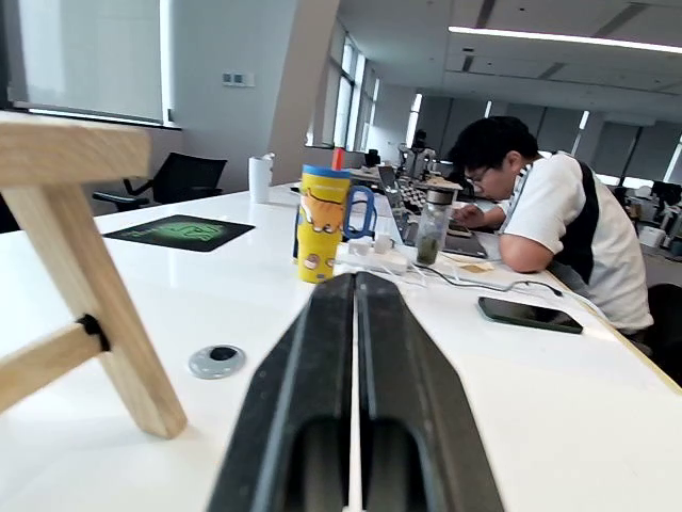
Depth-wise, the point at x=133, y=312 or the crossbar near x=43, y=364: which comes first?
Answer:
The crossbar near x=43, y=364.
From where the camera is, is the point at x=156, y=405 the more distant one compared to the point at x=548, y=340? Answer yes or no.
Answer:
No.
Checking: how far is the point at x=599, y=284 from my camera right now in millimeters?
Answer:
Around 882 mm.
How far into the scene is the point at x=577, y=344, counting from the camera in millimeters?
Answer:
Around 499 mm.
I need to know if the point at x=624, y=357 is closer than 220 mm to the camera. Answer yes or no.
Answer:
No.
